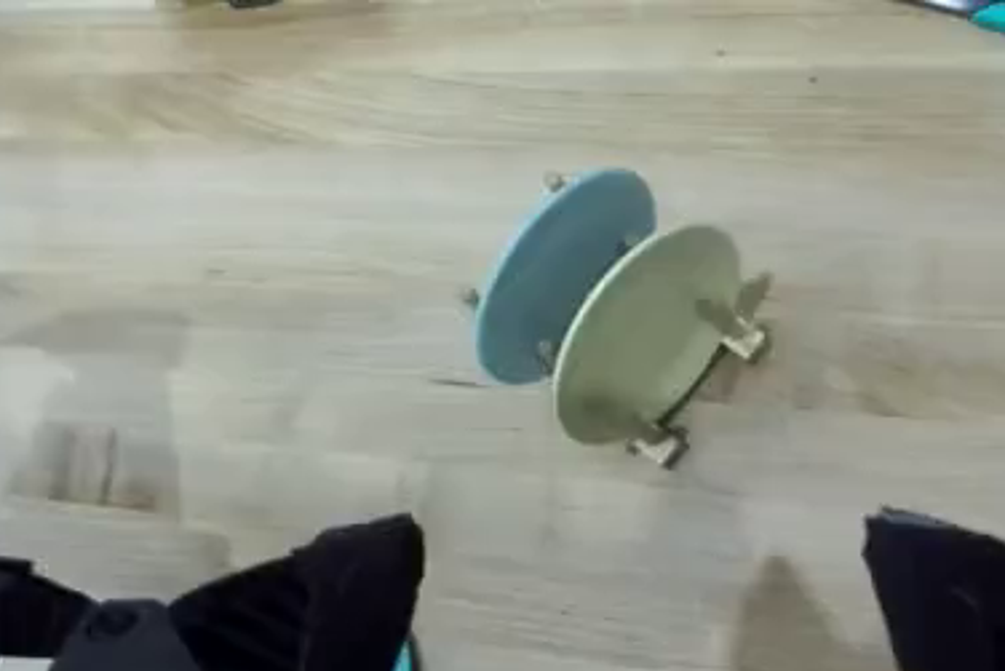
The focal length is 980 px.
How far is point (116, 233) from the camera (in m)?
0.604
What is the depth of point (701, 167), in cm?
52.0
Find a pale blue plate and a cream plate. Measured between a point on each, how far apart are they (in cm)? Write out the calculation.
Pale blue plate: at (562, 260), depth ≈ 42.4 cm
Cream plate: at (645, 327), depth ≈ 43.5 cm
Difference across the image ≈ 4.5 cm
Depth difference = 43.5 - 42.4 = 1.1 cm
Distance = sqrt(difference across the image^2 + depth difference^2) = sqrt(4.5^2 + 1.1^2) = 4.6 cm
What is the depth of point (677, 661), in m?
0.481
